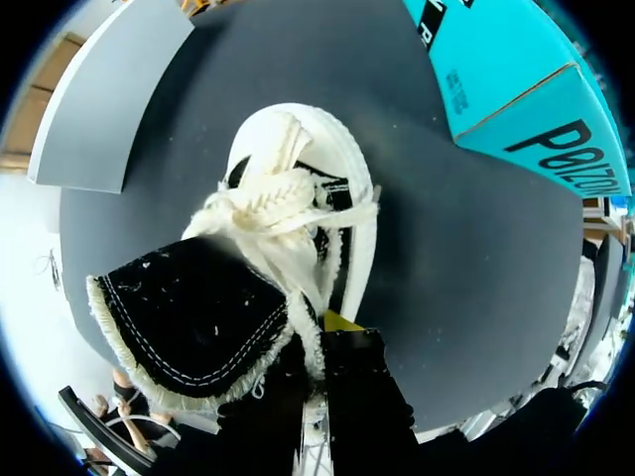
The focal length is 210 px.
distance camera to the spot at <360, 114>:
161 millimetres
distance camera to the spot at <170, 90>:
170 millimetres
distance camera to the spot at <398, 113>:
159 millimetres
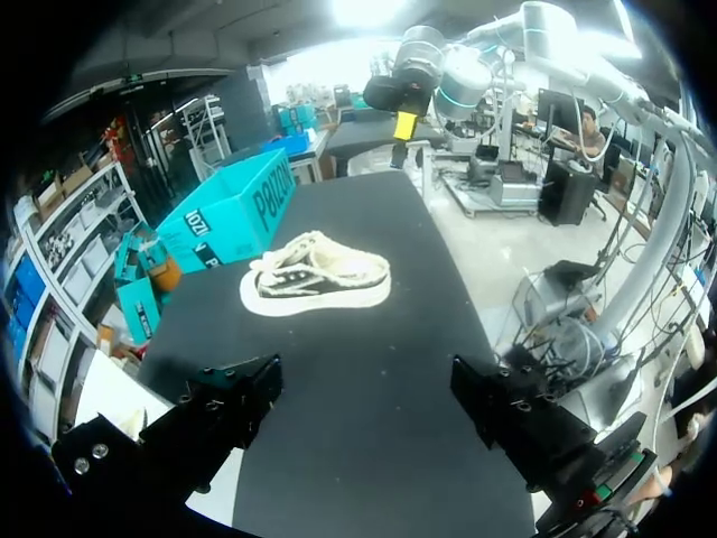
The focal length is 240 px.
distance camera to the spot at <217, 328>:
373 millimetres
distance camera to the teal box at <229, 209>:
413 millimetres
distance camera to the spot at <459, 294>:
361 millimetres
